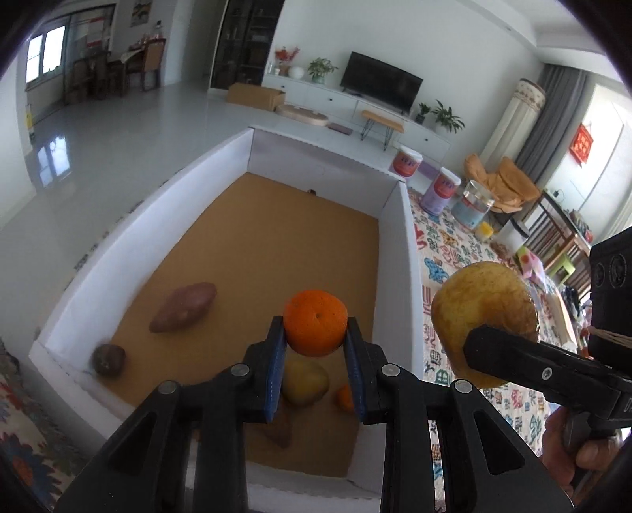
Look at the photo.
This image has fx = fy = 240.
What's the distance from my viewpoint to the white box near (407, 252)? Close to 28.2 centimeters.
which one is more distant the surface at (400, 89) or the surface at (160, 216) That would be the surface at (400, 89).
Can you tell me whether the sweet potato near (183, 308) or the surface at (266, 406) is closer to the camera? The surface at (266, 406) is the nearer one.
At what distance from the camera does the yellow-green fruit near (305, 382) appear? The camera is 20.2 centimeters from the yellow-green fruit near (305, 382).
What's the camera depth reading for the surface at (175, 75)? It's roughly 262.9 centimeters from the lens.
What's the range from the camera to the surface at (335, 92)? 228.5 centimeters.
